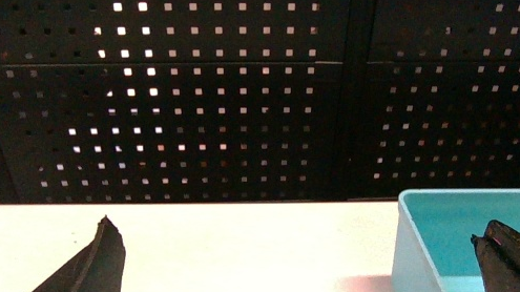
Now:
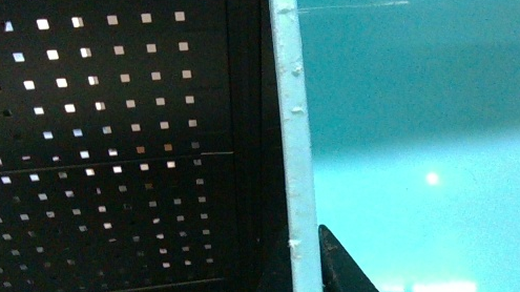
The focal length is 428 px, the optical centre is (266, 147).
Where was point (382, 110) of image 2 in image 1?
out of view
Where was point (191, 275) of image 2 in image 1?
[283, 193]
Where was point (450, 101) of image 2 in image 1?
out of view
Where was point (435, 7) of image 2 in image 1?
out of view
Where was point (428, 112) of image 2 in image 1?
out of view
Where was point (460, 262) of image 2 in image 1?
out of view
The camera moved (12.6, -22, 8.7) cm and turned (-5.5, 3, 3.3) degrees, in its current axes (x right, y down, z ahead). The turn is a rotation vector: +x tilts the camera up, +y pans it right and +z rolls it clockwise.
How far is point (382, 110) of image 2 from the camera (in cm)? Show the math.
Match in image 1: out of view, so can't triangulate
Estimated depth ≈ 17.3 cm
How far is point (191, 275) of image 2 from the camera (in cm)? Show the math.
Match in image 1: (283, 193)
Lens distortion: small
With the camera's turn undone = (283, 193) rotated by (5.5, -3, -3.3) degrees = (262, 151)
Shift in y = 151 − 275 = -124 px
Pixels from centre = 151 − 147 = 4 px
Depth = (focal length × move down − pixels from centre × move ahead) ÷ shift = (428 × (-22) − 4 × 8.7) ÷ (-124) = (-9416 − 34.8) ÷ (-124) = -9450.8 ÷ (-124) = 76.2 cm
